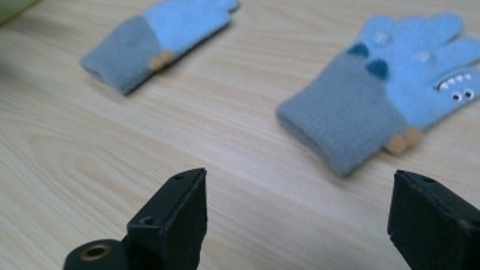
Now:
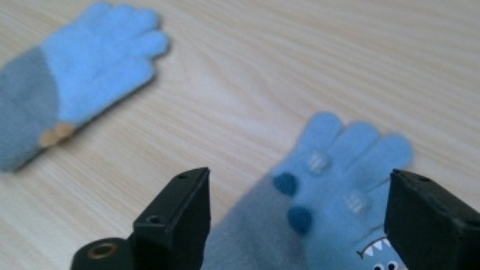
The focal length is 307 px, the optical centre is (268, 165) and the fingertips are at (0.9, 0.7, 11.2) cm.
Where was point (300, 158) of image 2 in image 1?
[365, 39]
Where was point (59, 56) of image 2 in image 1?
[156, 18]
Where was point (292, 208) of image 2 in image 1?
[368, 63]
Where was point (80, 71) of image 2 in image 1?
[173, 23]
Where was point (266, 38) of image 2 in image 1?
out of view
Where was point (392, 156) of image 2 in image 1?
[444, 27]
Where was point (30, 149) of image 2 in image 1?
[141, 72]
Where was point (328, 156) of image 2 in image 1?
[389, 35]
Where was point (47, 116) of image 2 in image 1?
[152, 49]
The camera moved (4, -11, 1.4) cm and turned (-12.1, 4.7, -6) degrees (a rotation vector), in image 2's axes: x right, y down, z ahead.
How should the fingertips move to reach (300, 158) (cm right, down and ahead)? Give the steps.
Same point in image 1: (365, 39)
Lens distortion: small
Without the rotation = (365, 39) rotated by (12.1, -4.7, 6) degrees = (365, -29)
Parallax in y = -29 - 158 = -187 px
Pixels from centre = -29 - 165 = -194 px
Depth = (focal length * move down - pixels from centre * move ahead) / parallax = (307 * (-11) - (-194) * 1.4) / (-187) = (-3377 - (-271.6)) / (-187) = -3105.4 / (-187) = 16.6 cm
Right of the camera = (x - centre x) * depth / focal length = (300 - 268) * 16.6 / 307 = 1.7 cm
Down from the camera = (y - centre y) * depth / focal length = (158 - 165) * 16.6 / 307 = -0.4 cm
From the fingertips = (right, down, depth) - fingertips = (1.7, -0.4, 16.6) - (0.9, 0.7, 11.2) = (0.8, -1.1, 5.4) cm
Between the fingers? no
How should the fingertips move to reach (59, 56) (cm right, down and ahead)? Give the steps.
Same point in image 1: (156, 18)
Lens distortion: small
Without the rotation = (156, 18) rotated by (12.1, -4.7, 6) degrees = (130, -95)
Parallax in y = -95 - 56 = -151 px
Pixels from centre = -95 - 165 = -260 px
Depth = (focal length * move down - pixels from centre * move ahead) / parallax = (307 * (-11) - (-260) * 1.4) / (-151) = (-3377 - (-364)) / (-151) = -3013 / (-151) = 20.0 cm
Right of the camera = (x - centre x) * depth / focal length = (59 - 268) * 20.0 / 307 = -13.6 cm
Down from the camera = (y - centre y) * depth / focal length = (56 - 165) * 20.0 / 307 = -7.1 cm
From the fingertips = (right, down, depth) - fingertips = (-13.6, -7.1, 20.0) - (0.9, 0.7, 11.2) = (-14.5, -7.8, 8.8) cm
Between the fingers? no
